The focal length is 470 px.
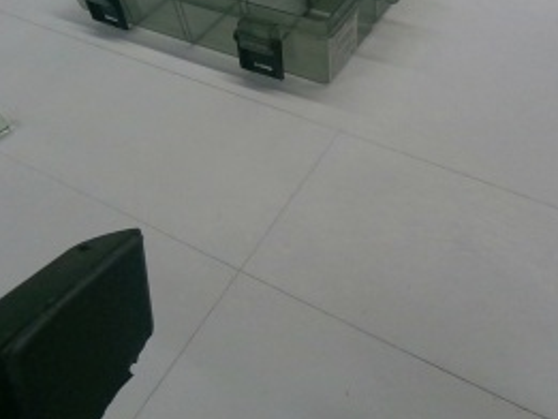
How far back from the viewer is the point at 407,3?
30.5 cm

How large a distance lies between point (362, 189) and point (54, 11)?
26.2 centimetres

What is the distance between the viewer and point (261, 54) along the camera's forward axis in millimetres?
259

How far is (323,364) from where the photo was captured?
6.95 inches

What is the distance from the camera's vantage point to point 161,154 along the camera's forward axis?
0.826ft

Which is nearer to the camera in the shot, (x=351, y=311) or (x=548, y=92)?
(x=351, y=311)

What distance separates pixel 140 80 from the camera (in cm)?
28.9

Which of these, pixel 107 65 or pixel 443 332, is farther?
pixel 107 65

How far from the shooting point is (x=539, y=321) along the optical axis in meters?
0.173

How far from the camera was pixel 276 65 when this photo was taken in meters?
0.258

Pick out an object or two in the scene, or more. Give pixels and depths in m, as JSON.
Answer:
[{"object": "box", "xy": [244, 7], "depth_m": 0.248}]

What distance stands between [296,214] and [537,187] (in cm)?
11.6

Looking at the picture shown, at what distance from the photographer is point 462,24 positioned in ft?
0.938

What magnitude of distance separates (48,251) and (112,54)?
0.468 ft

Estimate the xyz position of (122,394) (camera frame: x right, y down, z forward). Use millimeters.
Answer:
(-58, 70, 180)

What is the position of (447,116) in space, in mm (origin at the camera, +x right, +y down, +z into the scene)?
(91, -50, 242)

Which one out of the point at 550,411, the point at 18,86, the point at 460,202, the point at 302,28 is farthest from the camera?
the point at 18,86

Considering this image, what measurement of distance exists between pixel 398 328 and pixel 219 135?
13.9 centimetres
